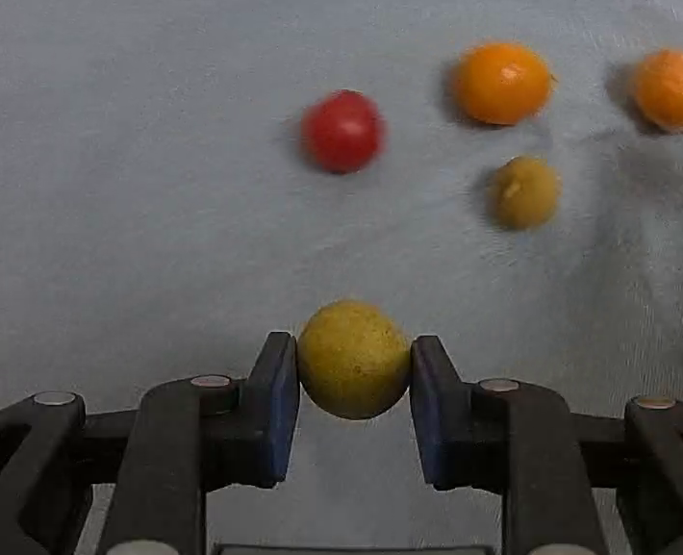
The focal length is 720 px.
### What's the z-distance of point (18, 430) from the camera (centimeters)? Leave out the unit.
9.1

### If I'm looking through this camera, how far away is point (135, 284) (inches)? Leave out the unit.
10.0

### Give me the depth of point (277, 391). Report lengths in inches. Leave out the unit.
4.6

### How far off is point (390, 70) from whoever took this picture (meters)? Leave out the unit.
0.294

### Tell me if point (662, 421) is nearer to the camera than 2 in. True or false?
False.

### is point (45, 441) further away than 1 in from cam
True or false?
True.

